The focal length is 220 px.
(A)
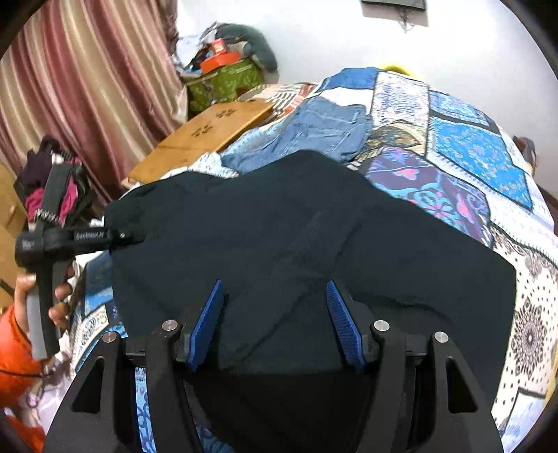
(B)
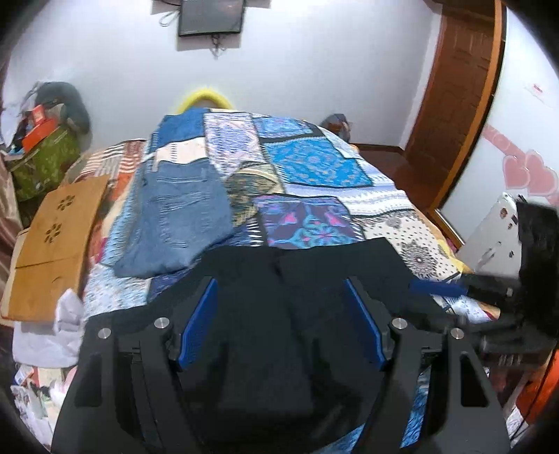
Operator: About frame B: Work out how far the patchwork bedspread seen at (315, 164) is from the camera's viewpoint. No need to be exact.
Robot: about 56 centimeters
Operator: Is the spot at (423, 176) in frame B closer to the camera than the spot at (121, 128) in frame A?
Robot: nope
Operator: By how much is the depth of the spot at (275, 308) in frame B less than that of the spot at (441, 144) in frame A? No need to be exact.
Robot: 7 centimeters
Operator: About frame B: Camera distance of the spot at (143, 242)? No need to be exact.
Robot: about 35 centimeters
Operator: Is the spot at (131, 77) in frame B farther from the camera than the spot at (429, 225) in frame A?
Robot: yep
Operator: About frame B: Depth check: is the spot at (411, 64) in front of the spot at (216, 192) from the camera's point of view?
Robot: nope
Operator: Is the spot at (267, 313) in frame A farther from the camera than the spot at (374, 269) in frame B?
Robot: nope
